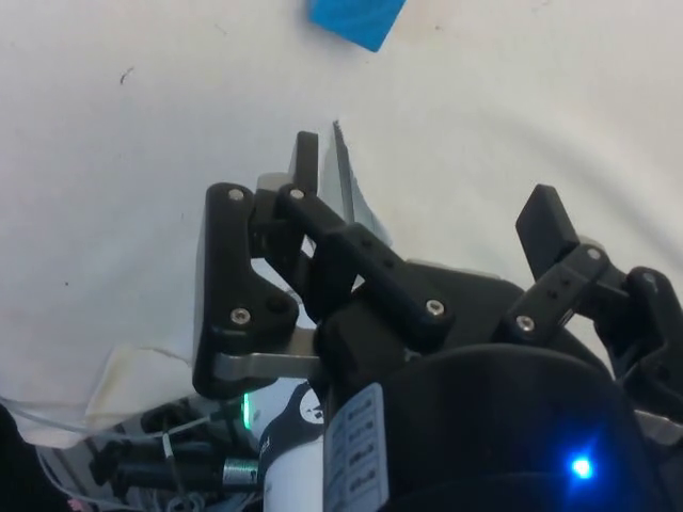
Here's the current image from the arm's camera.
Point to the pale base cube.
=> pale base cube not visible
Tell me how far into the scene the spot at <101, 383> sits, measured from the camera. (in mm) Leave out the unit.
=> 662
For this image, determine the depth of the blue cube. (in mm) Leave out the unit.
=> 403
